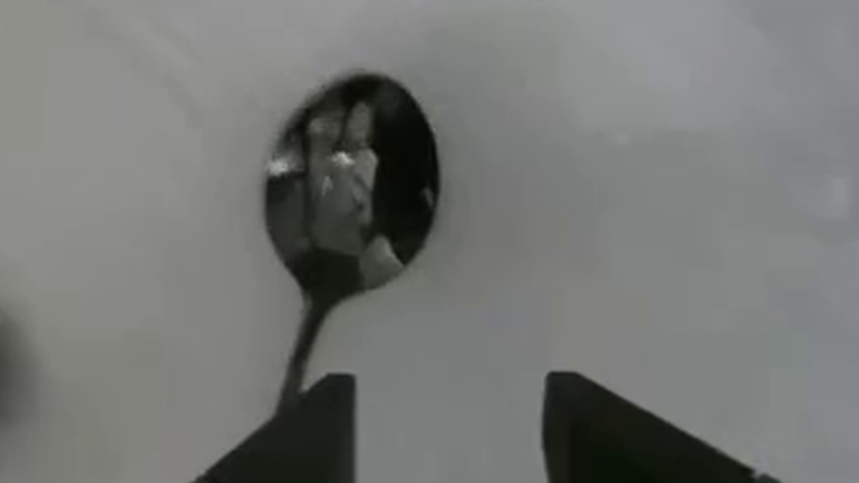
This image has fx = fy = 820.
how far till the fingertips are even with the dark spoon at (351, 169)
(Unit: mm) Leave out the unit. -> 77
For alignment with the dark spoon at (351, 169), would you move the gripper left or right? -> left
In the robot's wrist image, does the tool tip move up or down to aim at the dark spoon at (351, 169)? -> up
